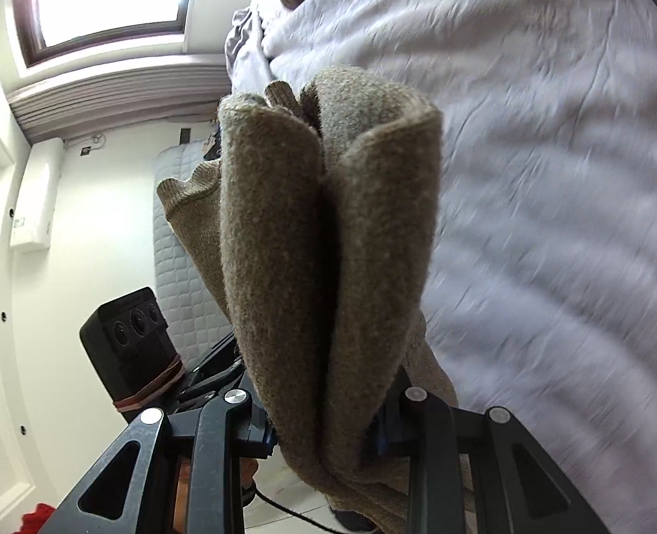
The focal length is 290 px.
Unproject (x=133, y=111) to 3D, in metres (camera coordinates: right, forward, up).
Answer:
(-1.569, 1.641, 1.268)

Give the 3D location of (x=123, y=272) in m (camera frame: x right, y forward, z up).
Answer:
(-1.444, 1.629, -0.031)

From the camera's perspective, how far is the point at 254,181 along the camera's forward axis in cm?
5.1

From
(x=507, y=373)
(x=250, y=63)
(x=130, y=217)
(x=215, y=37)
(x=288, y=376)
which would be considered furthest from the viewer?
(x=130, y=217)

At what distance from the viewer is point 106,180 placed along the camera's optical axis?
1.636 meters

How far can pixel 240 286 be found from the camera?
0.198 feet

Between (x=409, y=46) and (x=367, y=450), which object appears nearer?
(x=367, y=450)

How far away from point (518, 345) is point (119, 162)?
251.0cm

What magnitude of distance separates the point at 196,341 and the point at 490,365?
147.1 centimetres

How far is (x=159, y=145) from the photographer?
1.821m

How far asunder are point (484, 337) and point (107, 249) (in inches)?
87.41

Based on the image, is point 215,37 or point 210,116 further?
point 210,116

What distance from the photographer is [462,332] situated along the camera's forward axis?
0.221 m

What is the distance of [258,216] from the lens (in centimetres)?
5.3

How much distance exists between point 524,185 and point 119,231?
2230 mm

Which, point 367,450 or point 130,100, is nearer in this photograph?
point 367,450

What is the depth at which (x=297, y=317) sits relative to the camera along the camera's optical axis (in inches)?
2.43

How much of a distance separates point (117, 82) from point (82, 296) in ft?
5.182

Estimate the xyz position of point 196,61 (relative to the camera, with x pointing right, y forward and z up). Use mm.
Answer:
(-894, 1415, 1412)

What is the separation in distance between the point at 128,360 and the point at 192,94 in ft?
7.421

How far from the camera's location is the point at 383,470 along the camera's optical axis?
0.254 ft

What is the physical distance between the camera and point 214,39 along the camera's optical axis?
134.5 cm

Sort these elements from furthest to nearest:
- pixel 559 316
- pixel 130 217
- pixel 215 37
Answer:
pixel 130 217
pixel 215 37
pixel 559 316
